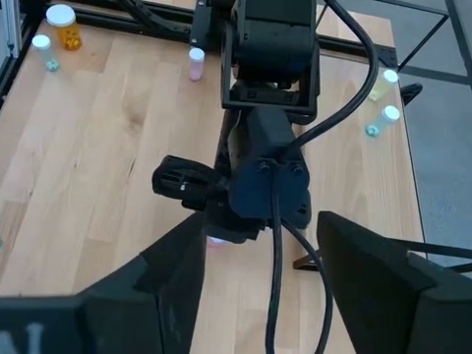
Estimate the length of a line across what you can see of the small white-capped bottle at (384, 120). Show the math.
Physical span ≈ 6.5 cm
Edge pixels: (369, 135), (397, 108)
Span in pixels = √((397 − 369)² + (135 − 108)²) = 39 px
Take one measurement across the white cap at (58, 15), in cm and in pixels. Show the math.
Physical span ≈ 4.7 cm
Edge pixels: (46, 15), (75, 15)
Span in pixels = 75 − 46 = 29 px
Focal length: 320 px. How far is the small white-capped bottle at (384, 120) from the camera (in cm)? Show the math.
Depth = focal length × physical span ÷ span in pixels = 320 × 6.5 ÷ 39 = 53.3 cm
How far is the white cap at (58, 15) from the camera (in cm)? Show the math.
Depth = focal length × physical span ÷ span in pixels = 320 × 4.7 ÷ 29 = 51.9 cm
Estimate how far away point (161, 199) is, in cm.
50.8
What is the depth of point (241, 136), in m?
0.252
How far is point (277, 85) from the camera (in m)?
0.277
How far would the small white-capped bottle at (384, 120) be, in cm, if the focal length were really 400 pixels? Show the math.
Depth = focal length × physical span ÷ span in pixels = 400 × 6.5 ÷ 39 = 66.7 cm
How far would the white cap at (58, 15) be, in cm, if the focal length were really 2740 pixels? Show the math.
Depth = focal length × physical span ÷ span in pixels = 2740 × 4.7 ÷ 29 = 444.1 cm
